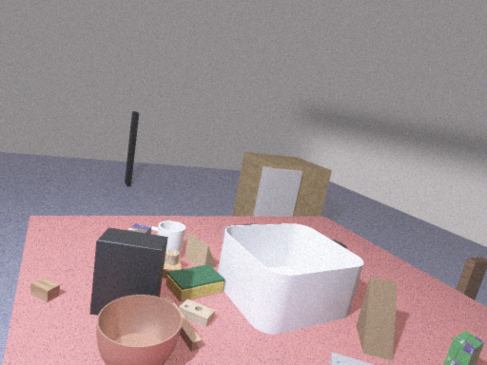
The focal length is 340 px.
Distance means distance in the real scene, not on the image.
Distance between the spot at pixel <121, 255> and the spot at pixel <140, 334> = 14.8cm
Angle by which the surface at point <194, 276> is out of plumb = 90 deg
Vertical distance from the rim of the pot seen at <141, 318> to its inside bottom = 6.8cm
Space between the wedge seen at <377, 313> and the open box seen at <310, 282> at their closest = 3.1cm
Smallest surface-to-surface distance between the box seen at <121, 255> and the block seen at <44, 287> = 7.8cm
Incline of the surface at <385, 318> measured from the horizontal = 54 deg
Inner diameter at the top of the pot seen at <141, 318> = 13.1cm
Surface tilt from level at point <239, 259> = 90 deg
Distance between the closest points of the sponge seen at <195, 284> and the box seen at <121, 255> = 4.3cm
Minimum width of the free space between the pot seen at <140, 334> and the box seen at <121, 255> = 1.9cm
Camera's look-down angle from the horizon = 13 deg
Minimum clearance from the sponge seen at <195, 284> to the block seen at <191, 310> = 1.9cm
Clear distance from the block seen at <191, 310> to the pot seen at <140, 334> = 7.0cm
